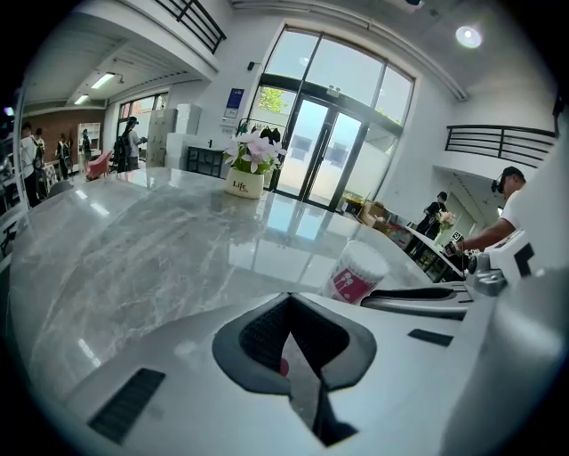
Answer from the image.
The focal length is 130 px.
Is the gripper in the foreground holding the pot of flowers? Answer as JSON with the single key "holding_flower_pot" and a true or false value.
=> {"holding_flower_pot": false}
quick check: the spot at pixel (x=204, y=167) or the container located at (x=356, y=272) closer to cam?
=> container located at (x=356, y=272)
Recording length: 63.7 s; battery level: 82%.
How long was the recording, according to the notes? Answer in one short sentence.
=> The recording was 63.7 s long.
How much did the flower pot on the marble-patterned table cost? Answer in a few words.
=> Can't tell from the photo.
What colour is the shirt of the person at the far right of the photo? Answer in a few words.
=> White.
